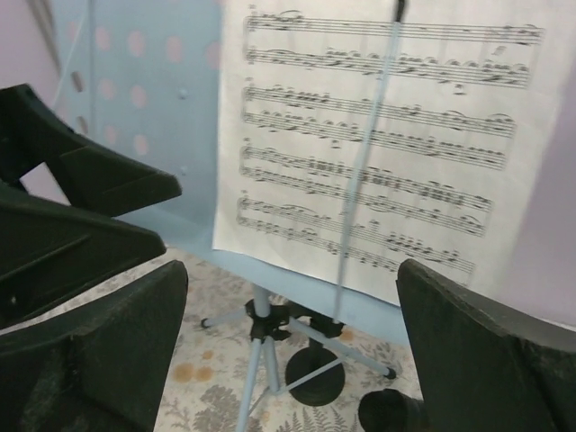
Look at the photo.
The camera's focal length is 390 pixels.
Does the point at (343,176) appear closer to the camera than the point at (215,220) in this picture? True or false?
true

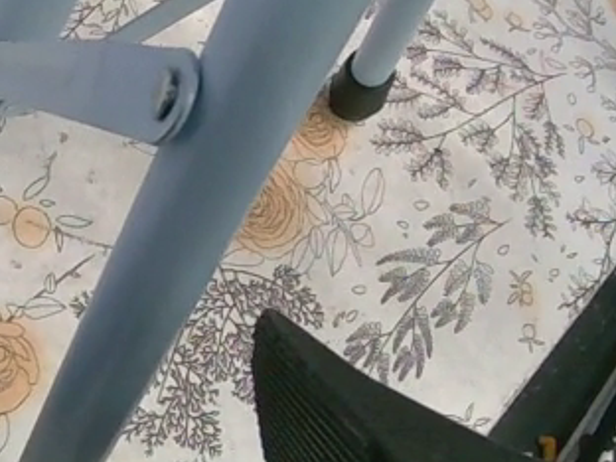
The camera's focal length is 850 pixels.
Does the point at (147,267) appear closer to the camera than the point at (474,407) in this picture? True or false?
true

